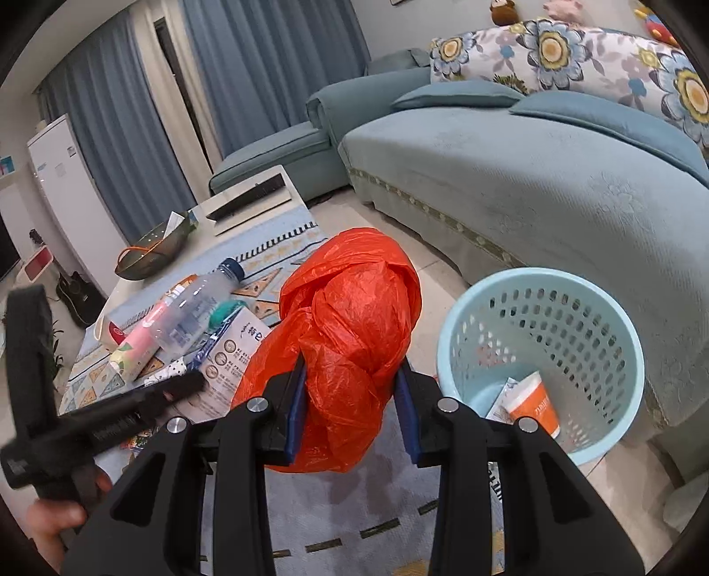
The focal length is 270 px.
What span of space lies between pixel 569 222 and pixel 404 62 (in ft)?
6.066

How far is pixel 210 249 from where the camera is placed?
53.9 centimetres

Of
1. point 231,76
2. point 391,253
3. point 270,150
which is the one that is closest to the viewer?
point 391,253

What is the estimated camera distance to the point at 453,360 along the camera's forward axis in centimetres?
30.1

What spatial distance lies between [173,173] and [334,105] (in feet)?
5.600

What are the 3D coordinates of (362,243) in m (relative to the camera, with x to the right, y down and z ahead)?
(0.004, -0.023, 0.144)

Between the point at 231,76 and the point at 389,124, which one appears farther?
the point at 231,76

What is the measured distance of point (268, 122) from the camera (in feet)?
6.693

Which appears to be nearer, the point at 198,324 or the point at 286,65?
the point at 198,324

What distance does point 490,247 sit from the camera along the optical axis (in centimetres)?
59.6

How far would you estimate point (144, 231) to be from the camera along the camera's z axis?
203.3 cm

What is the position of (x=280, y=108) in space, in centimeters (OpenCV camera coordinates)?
(-66.5, -159.6, 199.5)

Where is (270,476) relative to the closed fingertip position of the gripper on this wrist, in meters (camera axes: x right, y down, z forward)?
(-0.067, 0.111, 0.040)

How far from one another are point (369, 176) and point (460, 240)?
0.577 m

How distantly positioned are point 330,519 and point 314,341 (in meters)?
0.141

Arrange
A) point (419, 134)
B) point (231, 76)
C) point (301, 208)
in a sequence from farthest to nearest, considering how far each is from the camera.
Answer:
point (231, 76)
point (419, 134)
point (301, 208)

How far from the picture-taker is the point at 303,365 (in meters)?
0.100

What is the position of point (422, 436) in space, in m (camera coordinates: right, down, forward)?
(0.020, 0.044, 0.071)

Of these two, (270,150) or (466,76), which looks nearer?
(466,76)

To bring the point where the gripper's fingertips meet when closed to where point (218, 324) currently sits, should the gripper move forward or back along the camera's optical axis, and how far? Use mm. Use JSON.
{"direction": "forward", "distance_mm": 171}

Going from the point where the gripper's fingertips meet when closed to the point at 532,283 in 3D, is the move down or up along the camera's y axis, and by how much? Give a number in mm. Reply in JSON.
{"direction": "up", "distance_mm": 42}

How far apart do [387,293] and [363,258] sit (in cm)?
2.7

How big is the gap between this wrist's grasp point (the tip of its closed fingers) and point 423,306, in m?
0.694

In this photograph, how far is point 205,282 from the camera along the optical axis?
0.328 meters

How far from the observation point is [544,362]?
38.6cm

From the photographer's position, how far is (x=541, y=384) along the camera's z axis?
0.342 m

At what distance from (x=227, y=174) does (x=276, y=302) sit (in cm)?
129.4
